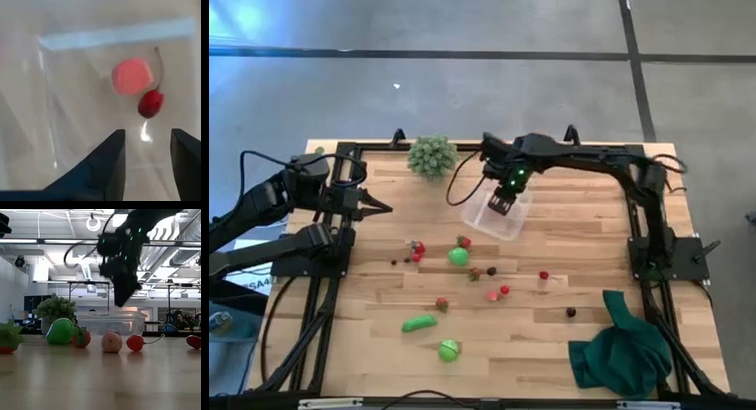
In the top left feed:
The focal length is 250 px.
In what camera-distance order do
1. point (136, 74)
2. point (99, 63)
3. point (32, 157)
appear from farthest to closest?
point (32, 157)
point (99, 63)
point (136, 74)

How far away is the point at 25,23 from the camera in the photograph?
201 mm

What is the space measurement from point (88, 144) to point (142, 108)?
0.055 meters

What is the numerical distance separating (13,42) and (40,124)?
0.230ft

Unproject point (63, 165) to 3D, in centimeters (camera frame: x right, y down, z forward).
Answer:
(-3.1, 5.5, 21.4)

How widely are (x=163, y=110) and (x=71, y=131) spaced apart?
0.254 feet

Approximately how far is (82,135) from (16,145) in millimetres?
60

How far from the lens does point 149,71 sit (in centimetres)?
18.4

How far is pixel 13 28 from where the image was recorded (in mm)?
203

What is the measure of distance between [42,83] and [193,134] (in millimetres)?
127

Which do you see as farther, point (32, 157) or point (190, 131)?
point (32, 157)

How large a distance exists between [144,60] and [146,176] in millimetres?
95

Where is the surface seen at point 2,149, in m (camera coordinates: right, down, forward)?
(-0.084, 0.043, 0.223)

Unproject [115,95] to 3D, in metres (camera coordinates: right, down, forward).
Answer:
(0.012, -0.004, 0.196)

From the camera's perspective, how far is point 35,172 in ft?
0.722

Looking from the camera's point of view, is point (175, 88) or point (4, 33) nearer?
point (175, 88)

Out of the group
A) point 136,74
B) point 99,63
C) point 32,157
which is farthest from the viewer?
point 32,157

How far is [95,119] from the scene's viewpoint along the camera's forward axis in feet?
0.661

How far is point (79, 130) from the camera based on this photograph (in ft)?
0.675

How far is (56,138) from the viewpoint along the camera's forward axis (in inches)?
8.30

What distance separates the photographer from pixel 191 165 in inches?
3.03

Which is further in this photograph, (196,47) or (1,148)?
(1,148)

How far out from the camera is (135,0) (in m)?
0.181
